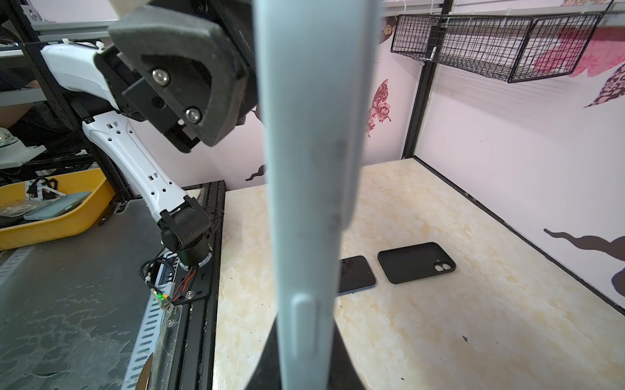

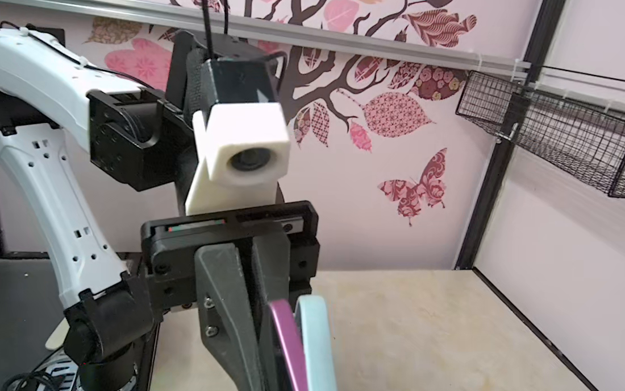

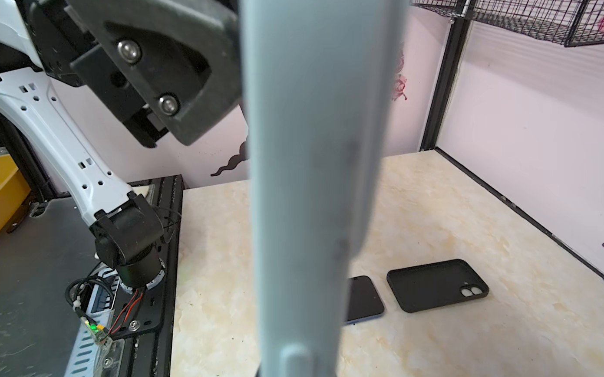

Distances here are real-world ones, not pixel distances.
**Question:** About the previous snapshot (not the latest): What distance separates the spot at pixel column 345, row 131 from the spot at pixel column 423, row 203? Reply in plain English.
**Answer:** The distance from the spot at pixel column 345, row 131 to the spot at pixel column 423, row 203 is 0.267m.

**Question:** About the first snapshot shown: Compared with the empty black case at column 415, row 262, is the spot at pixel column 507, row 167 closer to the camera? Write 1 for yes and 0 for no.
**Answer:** 0

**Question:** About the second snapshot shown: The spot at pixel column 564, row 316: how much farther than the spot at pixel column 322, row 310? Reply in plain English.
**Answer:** The additional distance from the camera to the spot at pixel column 564, row 316, beyond the spot at pixel column 322, row 310, is 0.595m.

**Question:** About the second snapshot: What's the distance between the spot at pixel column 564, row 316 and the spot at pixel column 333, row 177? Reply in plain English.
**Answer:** Measured in 3D, the distance from the spot at pixel column 564, row 316 to the spot at pixel column 333, row 177 is 0.528m.

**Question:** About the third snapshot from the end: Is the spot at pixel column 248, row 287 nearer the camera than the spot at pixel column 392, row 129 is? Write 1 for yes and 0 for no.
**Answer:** 1

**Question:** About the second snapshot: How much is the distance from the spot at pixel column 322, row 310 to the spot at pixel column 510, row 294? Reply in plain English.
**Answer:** In the real scene, the spot at pixel column 322, row 310 and the spot at pixel column 510, row 294 are separated by 0.872m, point to point.

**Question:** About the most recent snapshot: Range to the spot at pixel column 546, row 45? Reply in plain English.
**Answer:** The z-distance from the camera to the spot at pixel column 546, row 45 is 0.594m.

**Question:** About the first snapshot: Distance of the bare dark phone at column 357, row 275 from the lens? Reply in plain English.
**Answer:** The depth of the bare dark phone at column 357, row 275 is 0.454m.

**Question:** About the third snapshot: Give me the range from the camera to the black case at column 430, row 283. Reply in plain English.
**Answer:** The camera sees the black case at column 430, row 283 at a depth of 0.488m.

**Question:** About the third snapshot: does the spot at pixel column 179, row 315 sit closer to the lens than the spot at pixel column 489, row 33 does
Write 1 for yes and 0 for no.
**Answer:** 1

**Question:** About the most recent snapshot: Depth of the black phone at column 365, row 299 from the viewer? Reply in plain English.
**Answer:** The black phone at column 365, row 299 appears at a camera distance of 0.458m.

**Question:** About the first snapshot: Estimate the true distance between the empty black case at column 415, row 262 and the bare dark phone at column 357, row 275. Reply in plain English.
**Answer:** The empty black case at column 415, row 262 and the bare dark phone at column 357, row 275 sit about 0.137m from each other.

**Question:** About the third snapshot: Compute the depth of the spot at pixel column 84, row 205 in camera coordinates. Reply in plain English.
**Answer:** The depth of the spot at pixel column 84, row 205 is 0.376m.

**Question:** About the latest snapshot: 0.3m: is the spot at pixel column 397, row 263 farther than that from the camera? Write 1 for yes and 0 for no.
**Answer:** 1

